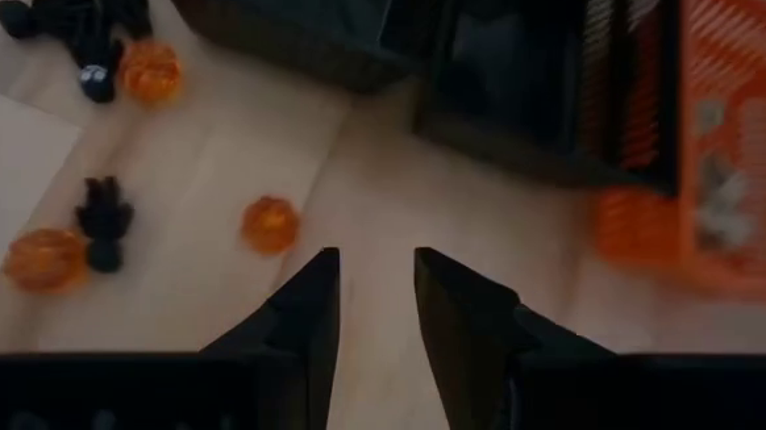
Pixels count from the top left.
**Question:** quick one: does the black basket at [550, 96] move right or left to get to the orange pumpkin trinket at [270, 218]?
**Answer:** left

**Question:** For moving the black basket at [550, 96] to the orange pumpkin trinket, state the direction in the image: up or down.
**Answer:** down

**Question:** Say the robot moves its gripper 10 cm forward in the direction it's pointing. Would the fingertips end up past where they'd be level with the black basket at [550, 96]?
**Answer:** no

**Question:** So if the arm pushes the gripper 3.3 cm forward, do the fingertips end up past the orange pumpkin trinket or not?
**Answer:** no

